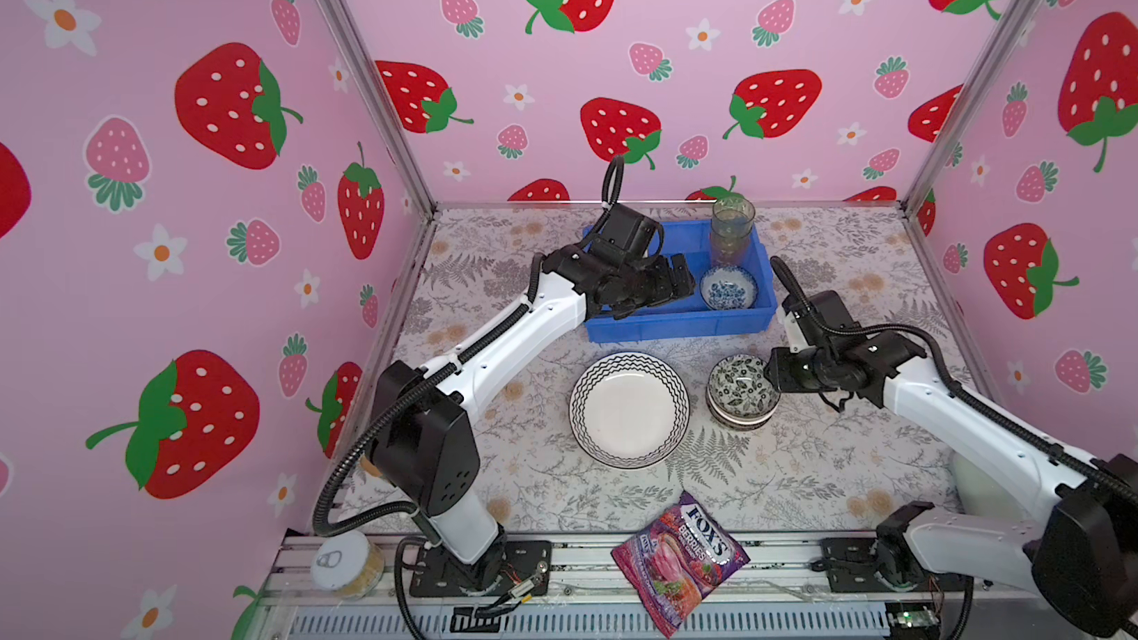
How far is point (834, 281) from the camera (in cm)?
110.1
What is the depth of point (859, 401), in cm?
92.8
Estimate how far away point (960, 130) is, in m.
1.075
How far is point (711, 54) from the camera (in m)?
0.987
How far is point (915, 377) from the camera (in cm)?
55.3
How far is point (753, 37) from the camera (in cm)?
96.1
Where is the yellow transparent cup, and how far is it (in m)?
(731, 240), 1.009 m
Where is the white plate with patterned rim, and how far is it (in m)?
(627, 409), 0.890 m
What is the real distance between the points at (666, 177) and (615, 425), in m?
0.604
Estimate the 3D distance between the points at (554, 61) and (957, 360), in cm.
97.7
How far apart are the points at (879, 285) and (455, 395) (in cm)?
93.2
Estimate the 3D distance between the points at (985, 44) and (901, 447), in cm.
76.3
